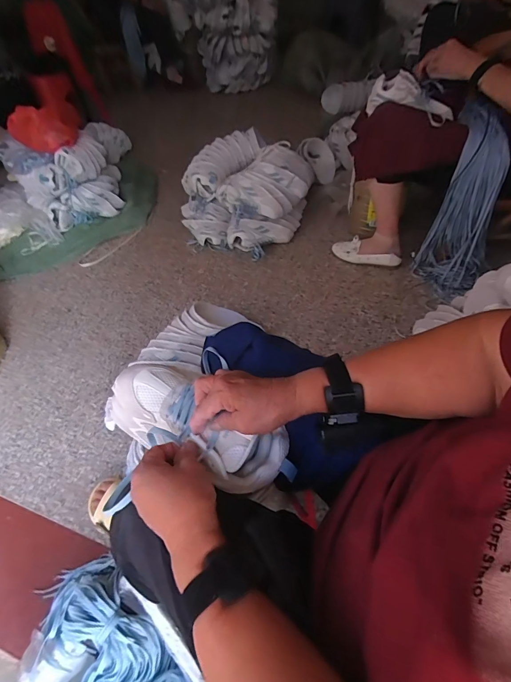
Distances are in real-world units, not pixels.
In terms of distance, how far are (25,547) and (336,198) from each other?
1408mm

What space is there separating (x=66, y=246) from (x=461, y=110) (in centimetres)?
142.9

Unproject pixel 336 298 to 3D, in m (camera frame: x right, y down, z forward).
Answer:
(0.263, -0.140, 1.135)

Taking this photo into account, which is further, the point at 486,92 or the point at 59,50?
the point at 59,50

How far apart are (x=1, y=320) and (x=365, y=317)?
47.57 inches

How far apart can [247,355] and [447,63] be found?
0.874 meters

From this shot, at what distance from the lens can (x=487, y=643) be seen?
16.4cm

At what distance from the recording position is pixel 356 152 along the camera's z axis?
1010mm

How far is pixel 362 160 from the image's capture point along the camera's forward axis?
3.355 feet

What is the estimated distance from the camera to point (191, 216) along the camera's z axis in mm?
1350

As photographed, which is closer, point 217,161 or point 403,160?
point 403,160

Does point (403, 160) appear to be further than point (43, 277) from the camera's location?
No

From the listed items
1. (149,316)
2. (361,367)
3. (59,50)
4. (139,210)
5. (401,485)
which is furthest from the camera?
(59,50)

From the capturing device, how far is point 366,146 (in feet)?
3.241

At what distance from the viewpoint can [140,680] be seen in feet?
1.744

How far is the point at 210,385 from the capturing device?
15.47 inches

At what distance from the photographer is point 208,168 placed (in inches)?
48.13

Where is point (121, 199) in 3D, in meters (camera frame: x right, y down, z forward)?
(-0.584, -0.615, 1.519)

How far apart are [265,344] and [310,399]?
0.557ft

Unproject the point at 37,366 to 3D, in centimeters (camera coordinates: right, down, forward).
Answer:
(-66.6, 7.7, 106.4)

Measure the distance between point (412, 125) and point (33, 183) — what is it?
4.558ft

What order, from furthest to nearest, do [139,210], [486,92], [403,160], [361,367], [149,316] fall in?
1. [139,210]
2. [149,316]
3. [403,160]
4. [486,92]
5. [361,367]

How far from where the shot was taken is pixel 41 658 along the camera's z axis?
52.0 cm
